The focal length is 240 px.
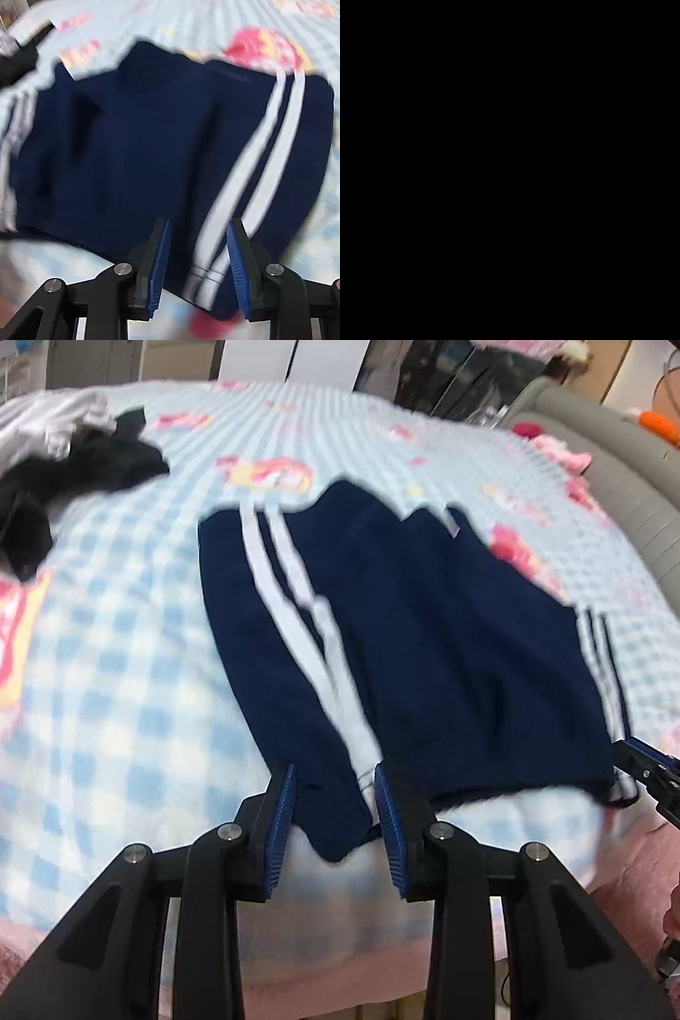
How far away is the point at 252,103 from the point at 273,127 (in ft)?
0.117

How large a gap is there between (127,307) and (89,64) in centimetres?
41.9

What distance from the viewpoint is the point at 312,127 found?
17.6cm

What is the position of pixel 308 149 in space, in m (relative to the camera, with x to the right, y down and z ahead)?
(0.111, -0.016, 0.167)

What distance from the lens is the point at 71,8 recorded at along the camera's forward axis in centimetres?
86.6

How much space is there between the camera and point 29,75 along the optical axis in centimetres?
44.2

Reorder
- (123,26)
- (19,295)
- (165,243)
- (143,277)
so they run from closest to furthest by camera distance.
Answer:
(143,277), (165,243), (19,295), (123,26)

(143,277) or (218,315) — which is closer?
(143,277)

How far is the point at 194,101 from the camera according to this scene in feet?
0.643

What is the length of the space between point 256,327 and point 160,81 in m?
0.228

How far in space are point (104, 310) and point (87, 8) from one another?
1076 mm

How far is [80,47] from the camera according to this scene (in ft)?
1.557

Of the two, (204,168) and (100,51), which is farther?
(100,51)

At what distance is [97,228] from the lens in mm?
159

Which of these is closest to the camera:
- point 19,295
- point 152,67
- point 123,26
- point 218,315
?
point 218,315

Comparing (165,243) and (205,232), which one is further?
(205,232)

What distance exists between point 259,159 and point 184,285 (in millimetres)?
107

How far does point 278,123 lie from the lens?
0.185m

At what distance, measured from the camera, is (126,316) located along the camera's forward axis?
63 mm

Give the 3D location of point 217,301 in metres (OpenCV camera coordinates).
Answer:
(0.027, 0.079, 0.125)

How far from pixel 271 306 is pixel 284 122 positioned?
0.543 feet

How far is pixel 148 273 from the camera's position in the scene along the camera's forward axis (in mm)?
75

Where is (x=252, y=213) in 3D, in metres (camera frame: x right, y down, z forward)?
(0.055, 0.030, 0.151)
